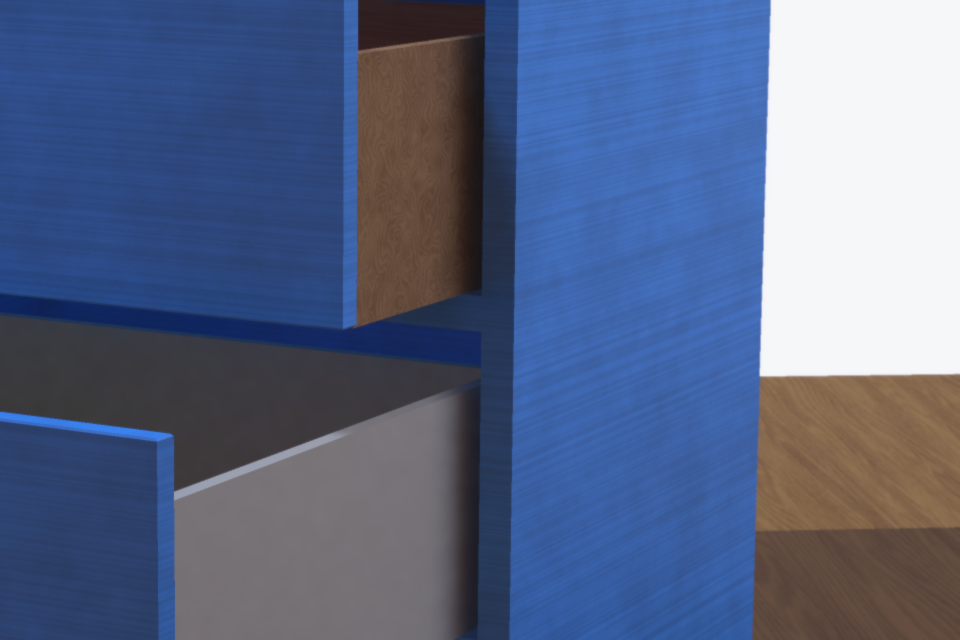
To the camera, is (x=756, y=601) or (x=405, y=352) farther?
(x=756, y=601)

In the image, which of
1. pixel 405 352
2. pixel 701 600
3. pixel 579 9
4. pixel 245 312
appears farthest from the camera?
pixel 405 352

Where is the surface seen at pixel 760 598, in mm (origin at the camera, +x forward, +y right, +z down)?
(2147, 209, 208)

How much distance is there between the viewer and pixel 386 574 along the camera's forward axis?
1318 mm

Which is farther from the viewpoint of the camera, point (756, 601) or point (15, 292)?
point (756, 601)

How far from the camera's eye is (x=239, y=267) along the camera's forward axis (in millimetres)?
1276

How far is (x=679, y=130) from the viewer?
1.504 metres

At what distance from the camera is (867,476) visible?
5.390 m

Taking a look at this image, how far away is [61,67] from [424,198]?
175 mm

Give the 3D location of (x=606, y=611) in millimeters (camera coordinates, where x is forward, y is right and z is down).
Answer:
(1477, 65, 149)

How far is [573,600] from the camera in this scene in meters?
1.439

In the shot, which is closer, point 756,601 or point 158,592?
point 158,592

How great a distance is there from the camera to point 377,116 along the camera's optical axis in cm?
127.1

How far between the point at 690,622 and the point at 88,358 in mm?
358

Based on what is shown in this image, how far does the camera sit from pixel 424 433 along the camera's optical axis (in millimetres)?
1339

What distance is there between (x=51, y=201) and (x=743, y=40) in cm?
43.6

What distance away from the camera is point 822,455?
18.240 feet

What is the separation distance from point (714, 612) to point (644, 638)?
9.7 centimetres

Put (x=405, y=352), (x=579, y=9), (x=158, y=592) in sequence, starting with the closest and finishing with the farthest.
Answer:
(x=158, y=592)
(x=579, y=9)
(x=405, y=352)

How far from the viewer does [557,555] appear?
1.417 metres

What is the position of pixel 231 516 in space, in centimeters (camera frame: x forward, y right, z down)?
(119.1, -10.3, 8.1)

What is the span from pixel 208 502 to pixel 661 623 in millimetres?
433

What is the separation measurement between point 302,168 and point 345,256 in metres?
0.043
